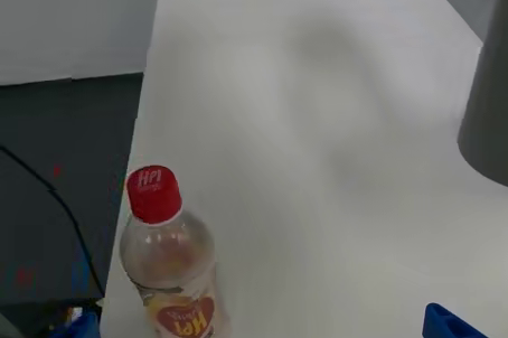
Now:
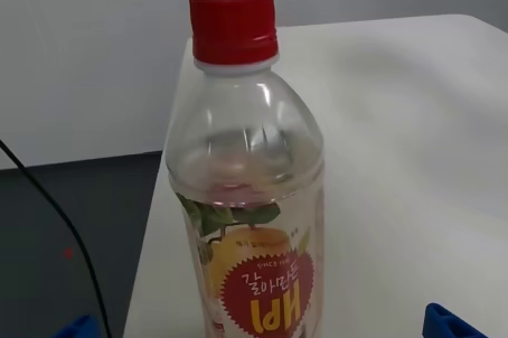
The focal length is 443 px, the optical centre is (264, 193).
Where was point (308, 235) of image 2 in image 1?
[206, 290]
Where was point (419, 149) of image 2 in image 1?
[338, 155]
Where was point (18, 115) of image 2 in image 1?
out of view
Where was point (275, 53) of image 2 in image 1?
[178, 211]
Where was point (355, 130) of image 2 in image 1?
[291, 131]
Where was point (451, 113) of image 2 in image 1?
[375, 116]
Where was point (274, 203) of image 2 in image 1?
[179, 287]
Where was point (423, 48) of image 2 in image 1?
[374, 30]
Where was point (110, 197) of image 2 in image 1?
[92, 122]
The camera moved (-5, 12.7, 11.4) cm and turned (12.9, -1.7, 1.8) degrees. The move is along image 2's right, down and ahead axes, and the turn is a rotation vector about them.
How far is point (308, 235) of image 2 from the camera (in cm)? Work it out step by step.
In image 1: (206, 290)
Lens distortion: small
Without the rotation = (206, 290) rotated by (-12.9, 1.7, -1.8) degrees = (220, 403)
Parallax in y = 403 − 235 = 168 px
Pixels from centre = 403 − 193 = 210 px
Depth = (focal length × move down − pixels from centre × move ahead) / parallax = (443 × 12.7 − 210 × 11.4) / 168 = (5626.1 − 2394) / 168 = 3232.1 / 168 = 19.2 cm
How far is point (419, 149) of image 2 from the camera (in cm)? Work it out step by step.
In image 1: (338, 155)
Lens distortion: small
Without the rotation = (338, 155) rotated by (-12.9, 1.7, -1.8) degrees = (352, 253)
Parallax in y = 253 − 149 = 104 px
Pixels from centre = 253 − 193 = 60 px
Depth = (focal length × move down − pixels from centre × move ahead) / parallax = (443 × 12.7 − 60 × 11.4) / 104 = (5626.1 − 684) / 104 = 4942.1 / 104 = 47.5 cm
